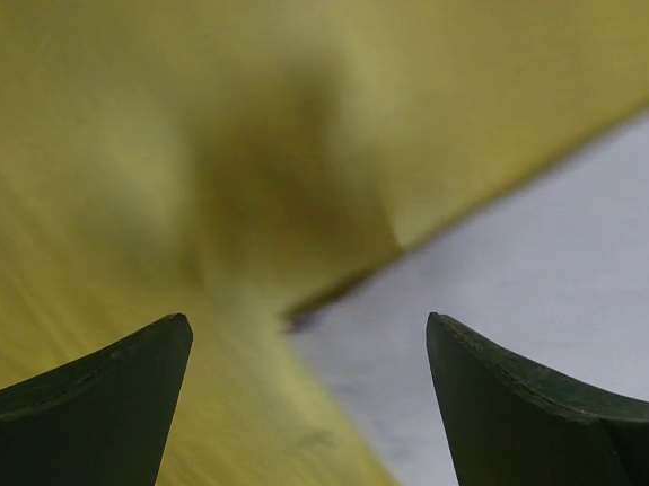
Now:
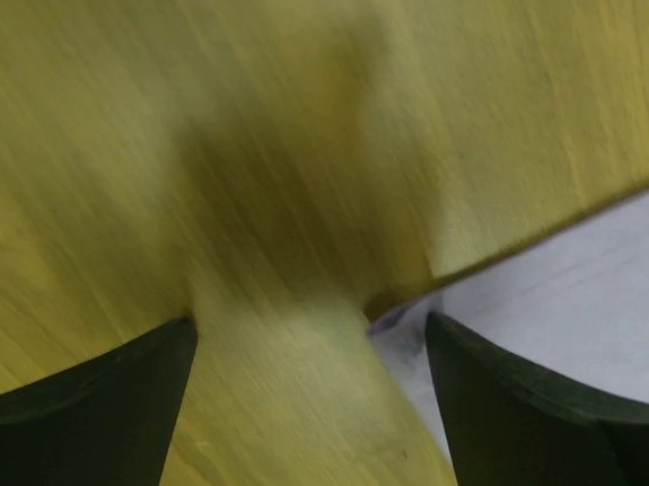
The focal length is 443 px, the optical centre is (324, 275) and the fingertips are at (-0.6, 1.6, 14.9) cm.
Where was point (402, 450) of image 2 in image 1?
[326, 441]
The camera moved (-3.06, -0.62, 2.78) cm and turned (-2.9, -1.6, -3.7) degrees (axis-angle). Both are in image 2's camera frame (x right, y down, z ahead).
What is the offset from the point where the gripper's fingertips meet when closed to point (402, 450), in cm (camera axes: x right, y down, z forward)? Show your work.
Same point in image 1: (326, 441)
Lens distortion: small
Without the rotation = (326, 441) rotated by (2.9, 1.6, 3.7) degrees = (328, 416)
Disparity in x = 328 − 402 = -74 px
Pixels from centre = 328 − 324 = 4 px
Depth = (focal length × move right − pixels from centre × move ahead) ÷ disparity = (443 × (-3.06) − 4 × 2.78) ÷ (-74) = (-1355.58 − 11.12) ÷ (-74) = -1366.7 ÷ (-74) = 18.5 cm
Right of the camera = (x − centre x) × depth ÷ focal length = (402 − 324) × 18.5 ÷ 443 = 3.3 cm
Down from the camera = (y − centre y) × depth ÷ focal length = (450 − 275) × 18.5 ÷ 443 = 7.3 cm
Offset = (right, down, depth) − fingertips = (3.3, 7.3, 18.5) − (-0.6, 1.6, 14.9) = (3.9, 5.7, 3.6) cm
Between the fingers? no
